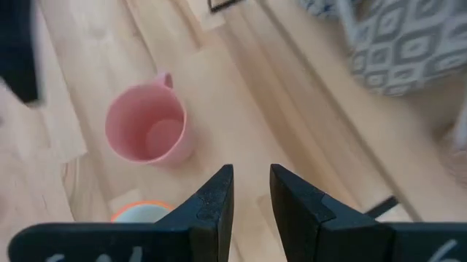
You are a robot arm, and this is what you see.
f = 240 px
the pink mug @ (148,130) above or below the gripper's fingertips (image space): above
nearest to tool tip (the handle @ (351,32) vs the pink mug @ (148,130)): the handle
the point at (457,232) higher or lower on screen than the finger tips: lower
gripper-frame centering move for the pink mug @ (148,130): left: 12.9 cm, down: 5.9 cm
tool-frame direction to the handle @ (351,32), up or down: up
